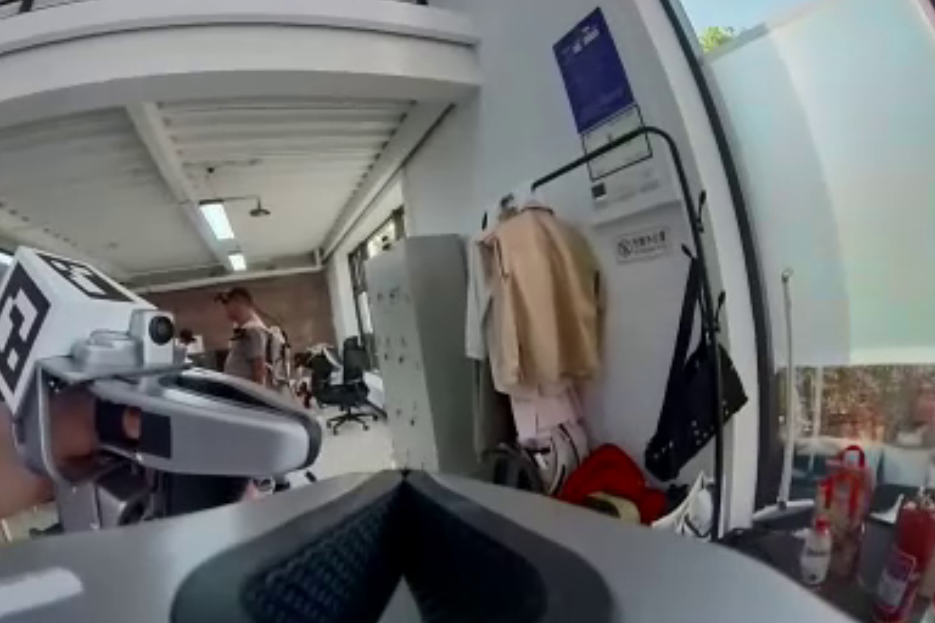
Q: I'd like the distance from the camera to the rack near x=709, y=322.
A: roughly 0.87 m
Q: How long is the beige coat, measured along its longest visible side?
A: roughly 0.74 m
Q: Judging from the image, how far is the beige coat near x=544, y=271 from the grey locker near x=417, y=281?
A: roughly 1.01 m
